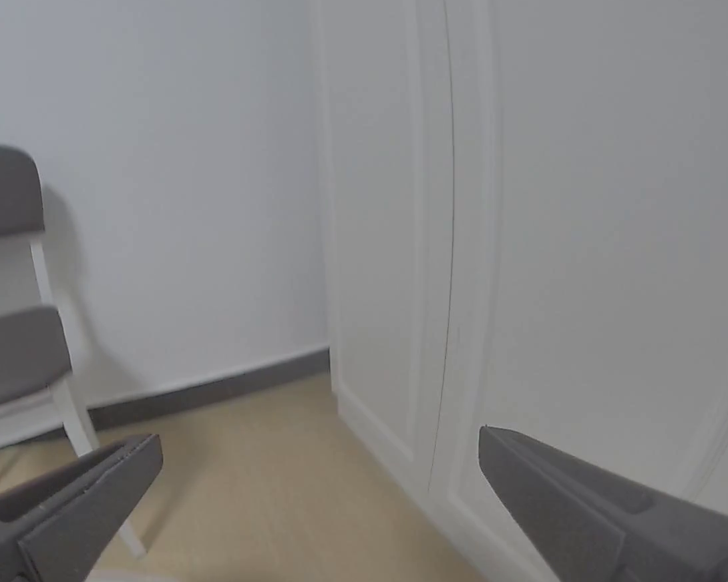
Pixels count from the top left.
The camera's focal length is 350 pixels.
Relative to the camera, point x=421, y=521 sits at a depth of 639 mm.
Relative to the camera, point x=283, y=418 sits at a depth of 942 mm.
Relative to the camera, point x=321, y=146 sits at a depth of 700 mm.
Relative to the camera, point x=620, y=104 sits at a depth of 235 mm.
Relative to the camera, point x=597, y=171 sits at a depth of 271 mm.
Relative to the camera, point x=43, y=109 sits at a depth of 521 mm.
